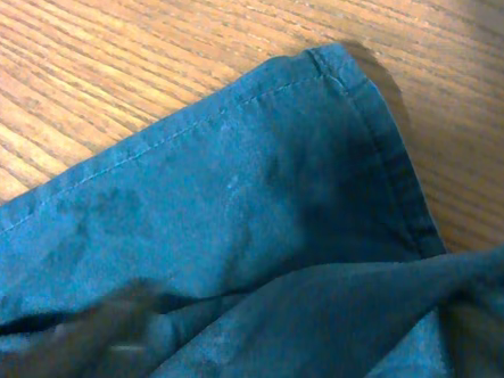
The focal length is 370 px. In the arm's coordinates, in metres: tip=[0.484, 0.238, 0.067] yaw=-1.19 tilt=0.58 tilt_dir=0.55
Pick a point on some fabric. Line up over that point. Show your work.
Fabric: pixel (252, 205)
Spot straight below the gripper: (305, 275)
Offset right in the image ≈ -0.024 m
Offset up in the image ≈ 0.028 m
Image right, in the arm's axes = (cos(yaw), sin(yaw)) = (cos(-1.19), sin(-1.19)) = (0.372, -0.928)
Image up, in the arm's axes = (-sin(yaw), cos(yaw)) = (0.928, 0.372)
Move = offset right × image right + offset up × image up = -0.024 × (0.372, -0.928) + 0.028 × (0.928, 0.372) = (0.017, 0.033) m
New position = tip + move = (0.484, 0.238) + (0.017, 0.033) = (0.501, 0.271) m
Distance to move = √(0.017² + 0.033²) = 0.037 m
Lined up before the move (within 0.02 m)? 0.037 ≥ 0.02, so no
